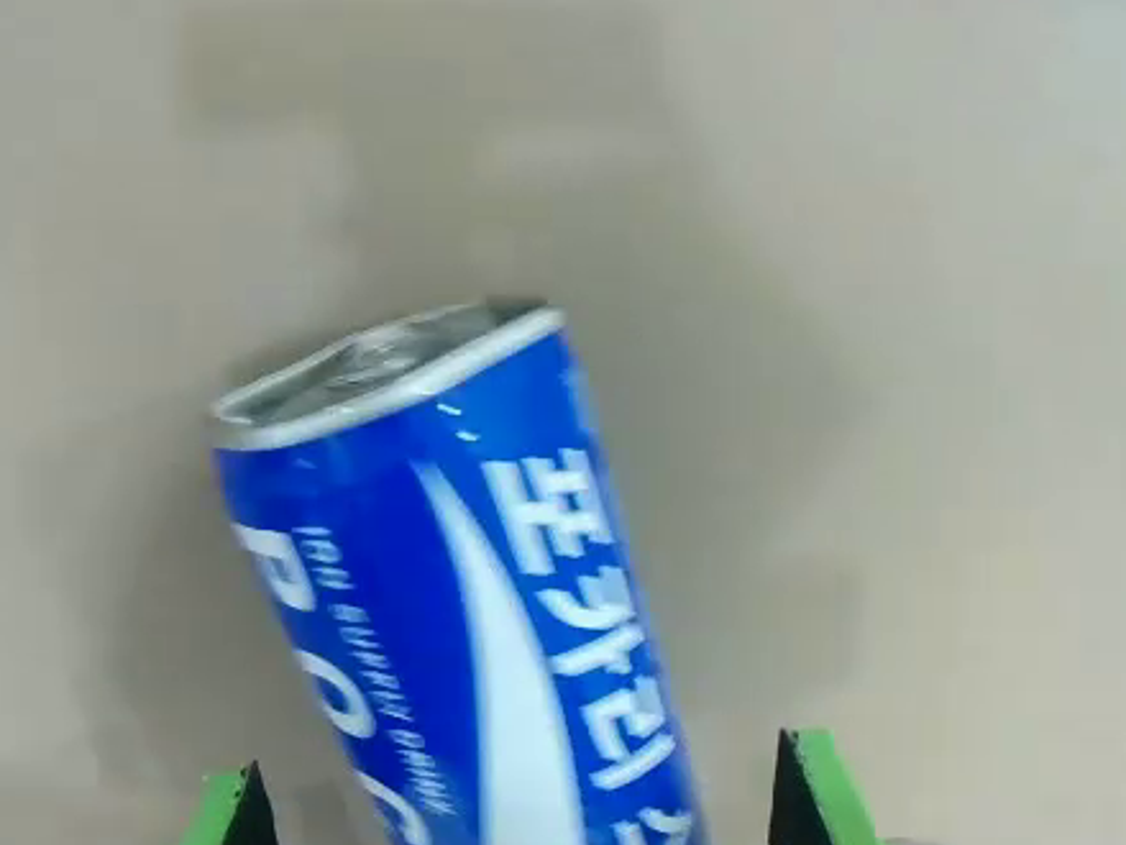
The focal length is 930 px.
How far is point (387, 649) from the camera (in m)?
0.12
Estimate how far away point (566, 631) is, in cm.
11.9
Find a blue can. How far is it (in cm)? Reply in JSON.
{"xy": [410, 472], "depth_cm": 10.8}
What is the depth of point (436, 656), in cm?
11.7
